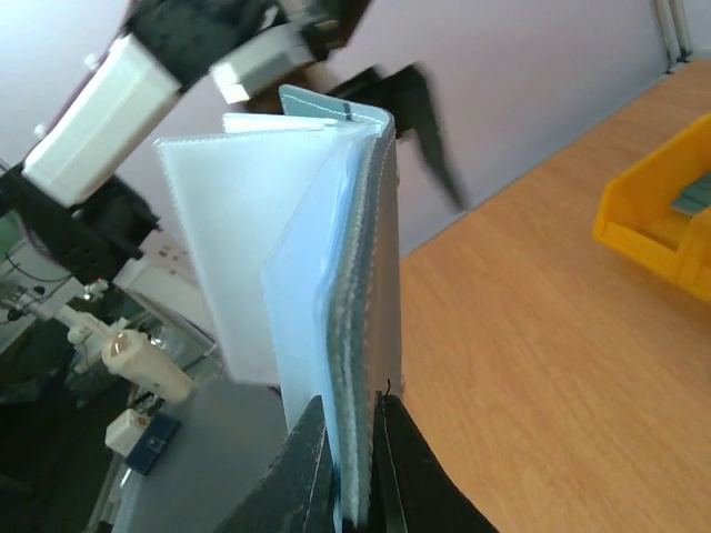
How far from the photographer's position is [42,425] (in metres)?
3.934

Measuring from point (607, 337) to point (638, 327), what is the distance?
0.100 ft

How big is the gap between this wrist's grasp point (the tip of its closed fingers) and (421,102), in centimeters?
20.1

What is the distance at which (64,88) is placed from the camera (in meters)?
0.621

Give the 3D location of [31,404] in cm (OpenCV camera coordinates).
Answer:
(-324.1, 143.0, 436.5)

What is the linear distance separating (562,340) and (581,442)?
118 millimetres

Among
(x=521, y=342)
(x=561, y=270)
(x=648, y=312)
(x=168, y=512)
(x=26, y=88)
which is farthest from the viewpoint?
(x=168, y=512)

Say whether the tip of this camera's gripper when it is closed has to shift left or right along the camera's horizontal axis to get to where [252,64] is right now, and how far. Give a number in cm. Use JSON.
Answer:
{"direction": "left", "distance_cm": 4.8}

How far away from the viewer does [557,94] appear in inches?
29.83

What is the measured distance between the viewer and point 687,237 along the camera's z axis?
400mm

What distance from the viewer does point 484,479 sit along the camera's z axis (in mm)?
426

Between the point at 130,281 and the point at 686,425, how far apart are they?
53.1 cm

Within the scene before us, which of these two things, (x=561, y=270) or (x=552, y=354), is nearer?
(x=552, y=354)

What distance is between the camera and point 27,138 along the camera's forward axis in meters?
0.646

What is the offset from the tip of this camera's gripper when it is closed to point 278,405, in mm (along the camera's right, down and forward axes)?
(-119, 194, 602)

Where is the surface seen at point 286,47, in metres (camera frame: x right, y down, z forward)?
(-0.031, -0.102, 0.204)

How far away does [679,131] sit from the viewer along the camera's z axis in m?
0.598

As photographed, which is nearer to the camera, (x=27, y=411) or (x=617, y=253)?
(x=617, y=253)

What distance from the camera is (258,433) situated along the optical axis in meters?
0.676

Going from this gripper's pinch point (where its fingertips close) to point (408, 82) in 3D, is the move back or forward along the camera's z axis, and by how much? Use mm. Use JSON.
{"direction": "forward", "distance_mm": 156}

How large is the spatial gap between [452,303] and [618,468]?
0.298 metres

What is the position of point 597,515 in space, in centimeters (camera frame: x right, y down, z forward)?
(20.0, 20.6, 35.2)

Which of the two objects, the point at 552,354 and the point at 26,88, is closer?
the point at 552,354

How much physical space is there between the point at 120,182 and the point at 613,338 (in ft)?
1.776

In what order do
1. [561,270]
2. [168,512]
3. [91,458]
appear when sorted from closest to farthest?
[561,270], [168,512], [91,458]

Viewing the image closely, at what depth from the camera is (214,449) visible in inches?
28.15

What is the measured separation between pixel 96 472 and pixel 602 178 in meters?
3.277
